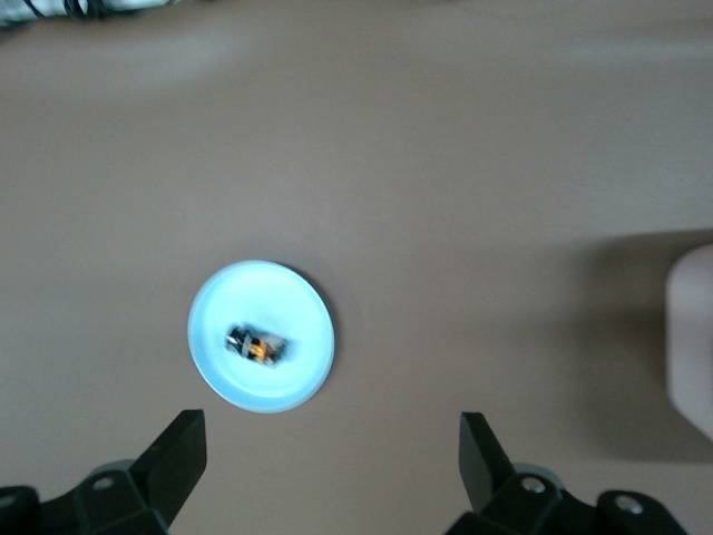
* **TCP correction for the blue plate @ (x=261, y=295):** Left: 11.2 centimetres / up: 0.1 centimetres
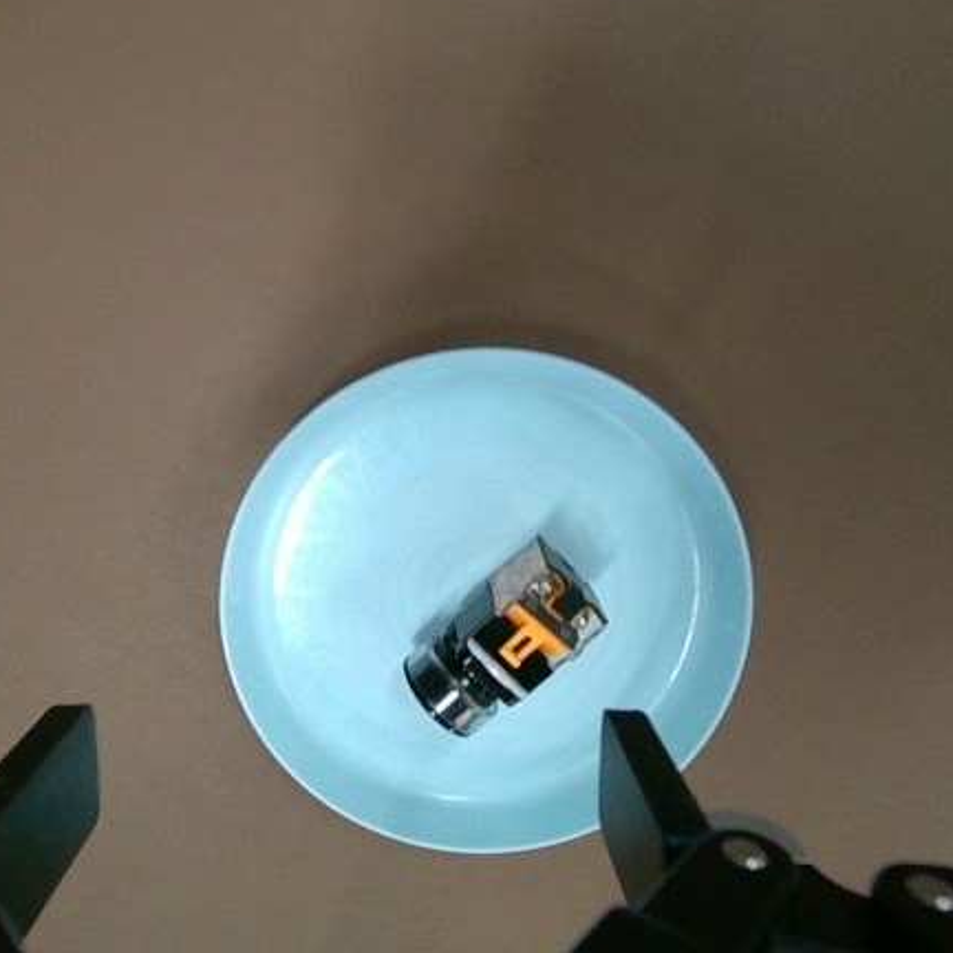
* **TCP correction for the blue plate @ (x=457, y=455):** Right: 2.9 centimetres / up: 4.2 centimetres
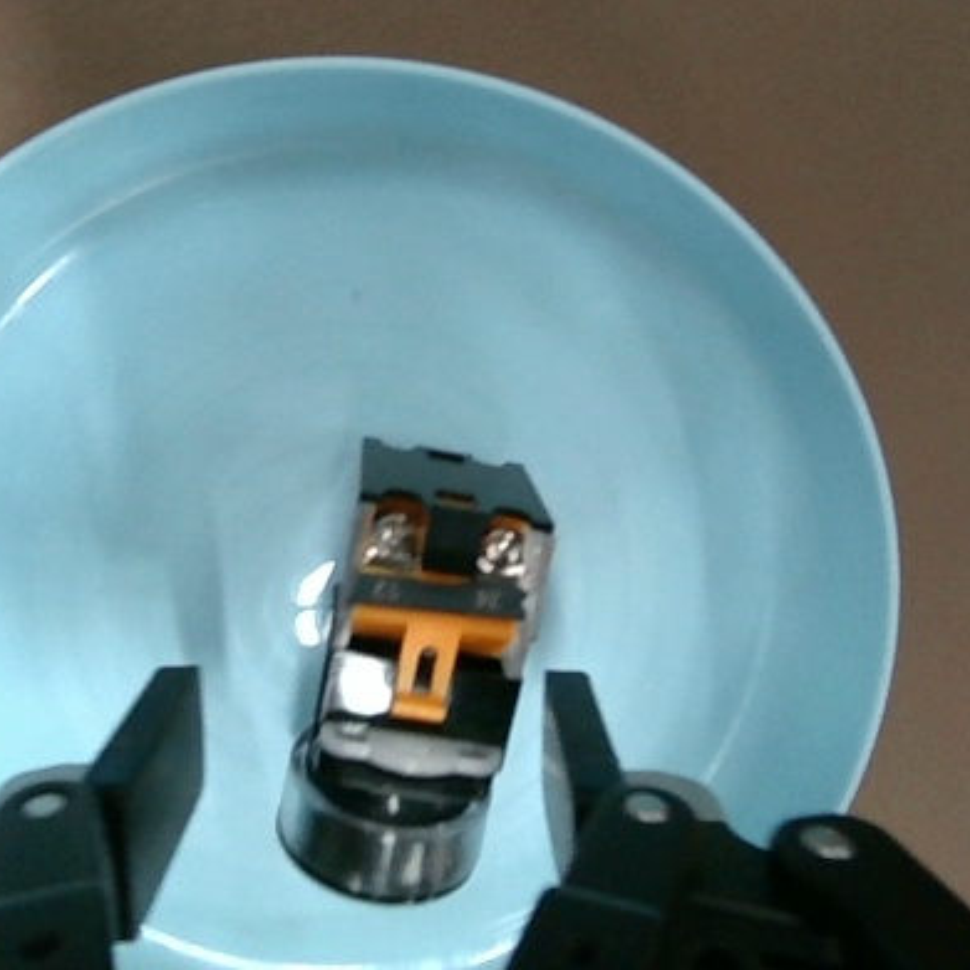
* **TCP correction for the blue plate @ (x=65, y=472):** Left: 5.1 centimetres / up: 4.7 centimetres
